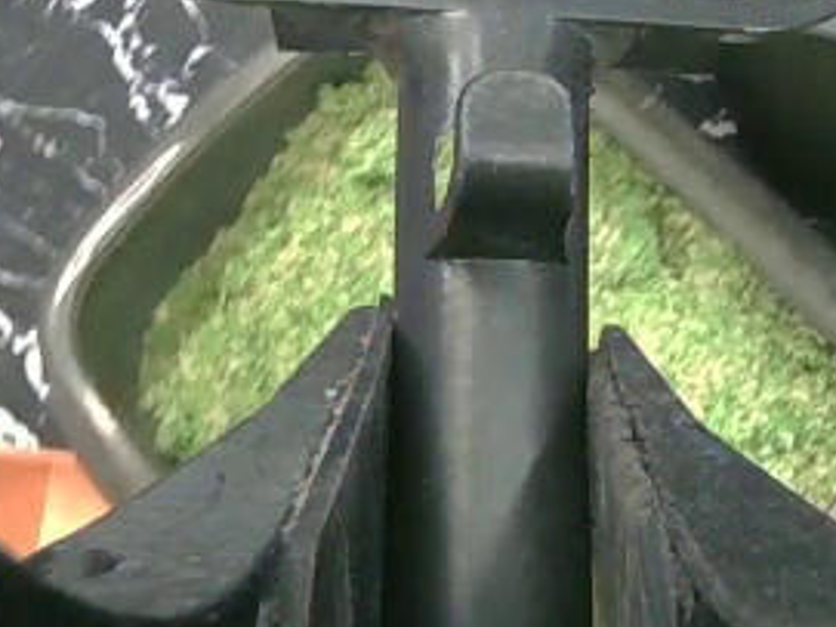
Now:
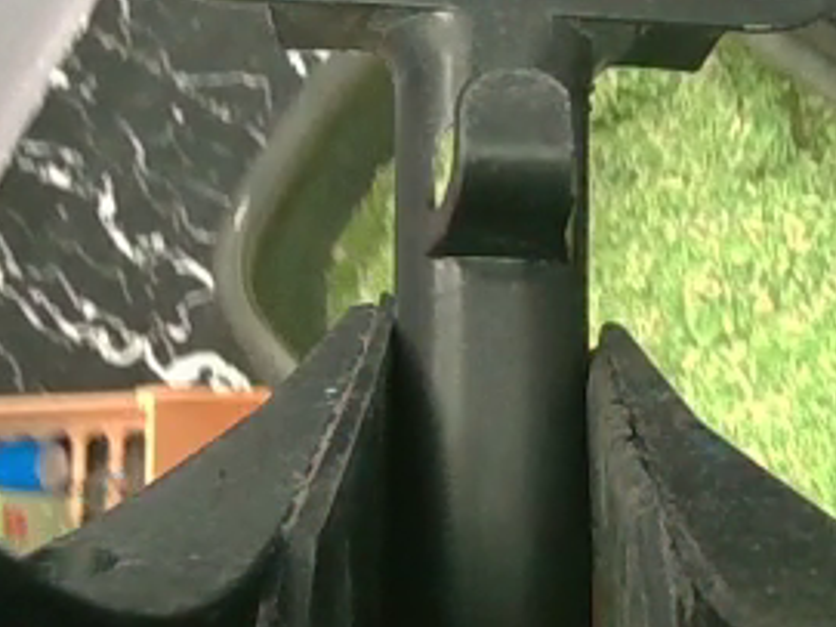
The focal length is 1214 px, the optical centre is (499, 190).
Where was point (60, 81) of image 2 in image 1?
out of view
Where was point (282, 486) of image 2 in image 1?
on the gripper
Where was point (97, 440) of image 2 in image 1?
out of view
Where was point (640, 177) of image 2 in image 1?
hidden
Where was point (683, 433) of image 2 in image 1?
on the gripper
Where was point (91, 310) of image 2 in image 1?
out of view
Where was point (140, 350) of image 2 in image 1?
out of view
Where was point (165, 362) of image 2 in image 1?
out of view
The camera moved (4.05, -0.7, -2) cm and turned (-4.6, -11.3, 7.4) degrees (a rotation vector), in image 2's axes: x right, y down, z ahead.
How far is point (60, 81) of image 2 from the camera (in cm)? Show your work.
Same point in image 1: out of view, so can't triangulate
Estimated depth ≈ 67.9 cm
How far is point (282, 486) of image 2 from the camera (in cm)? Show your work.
Same point in image 1: it moves with the camera, so can't triangulate
Estimated depth ≈ 9.2 cm
